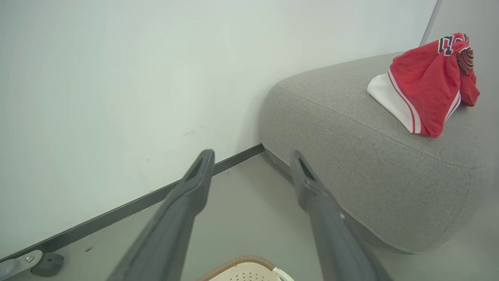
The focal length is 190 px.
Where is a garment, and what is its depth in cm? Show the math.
Position in the image: (427, 84)
Opposite edges: (407, 51), (456, 108)
Size in the image = √((456 − 407)² + (108 − 51)²) = 75 px
Physical size ≈ 13.7 cm
Depth = focal length × physical size / size in the image = 190 × 13.7 / 75 = 34.7 cm
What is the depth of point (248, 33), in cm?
52.4
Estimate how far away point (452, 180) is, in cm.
30.1
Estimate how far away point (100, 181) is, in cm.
47.7
